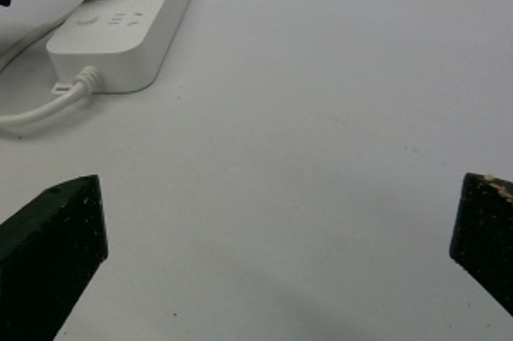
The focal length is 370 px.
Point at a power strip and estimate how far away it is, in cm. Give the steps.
Position in the image: (114, 35)
Edges: (59, 27), (177, 27)
Span in the image = 177 - 59 = 118 px
Real span ~ 8.4 cm
Depth = focal length * real span / span in the image = 370 * 8.4 / 118 = 26.3 cm
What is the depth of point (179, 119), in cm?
23.0
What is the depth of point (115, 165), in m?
0.206
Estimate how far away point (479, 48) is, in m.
0.264
